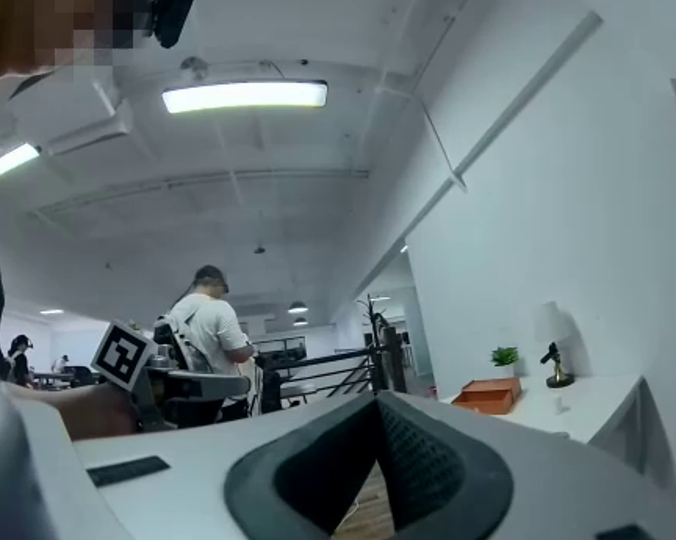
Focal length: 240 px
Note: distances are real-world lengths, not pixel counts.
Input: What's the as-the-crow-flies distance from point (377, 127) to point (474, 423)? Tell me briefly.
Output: Best guess: 2.90 m.
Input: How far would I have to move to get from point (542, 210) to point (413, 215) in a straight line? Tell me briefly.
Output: It comes to 1.28 m.
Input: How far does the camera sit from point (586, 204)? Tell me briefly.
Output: Maybe 0.65 m.
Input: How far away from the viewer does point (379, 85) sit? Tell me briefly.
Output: About 1.66 m from the camera.
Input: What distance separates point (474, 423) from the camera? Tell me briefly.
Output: It's 0.07 m away.
